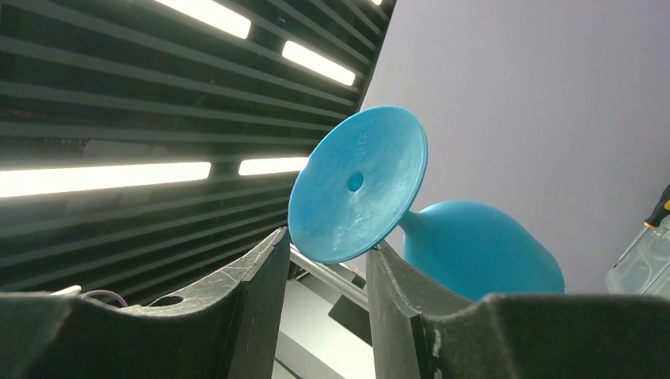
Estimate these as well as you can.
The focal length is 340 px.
Operator: How far is the spot at 359,39 from where the picture was taken? Reply in plain English.
Robot: The spot at 359,39 is at a depth of 11.2 feet.
Operator: What's the camera depth reading for the spot at 77,103? Reply in plain English.
Robot: The photo places the spot at 77,103 at a depth of 5.2 feet.
Operator: Compute the norm of the vector from the spot at 359,39 to the spot at 77,103. Reply in plain English.
Robot: The Euclidean distance from the spot at 359,39 to the spot at 77,103 measures 8.3 feet.
Operator: Depth reading at the spot at 558,215? Reply in plain English.
Robot: The z-distance from the camera to the spot at 558,215 is 2.4 feet.
